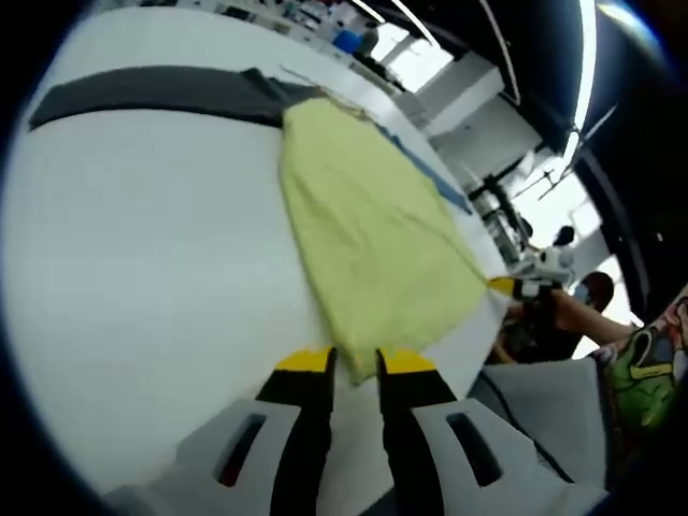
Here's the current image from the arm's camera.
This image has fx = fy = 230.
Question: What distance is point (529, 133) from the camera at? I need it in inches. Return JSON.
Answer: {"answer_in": 122.7}

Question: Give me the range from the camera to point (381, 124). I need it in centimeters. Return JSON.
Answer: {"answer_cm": 49.2}

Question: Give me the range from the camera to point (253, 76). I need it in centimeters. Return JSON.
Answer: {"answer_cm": 21.7}

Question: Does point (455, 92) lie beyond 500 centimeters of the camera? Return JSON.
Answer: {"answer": false}

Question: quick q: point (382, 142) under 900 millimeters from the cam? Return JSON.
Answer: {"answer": true}

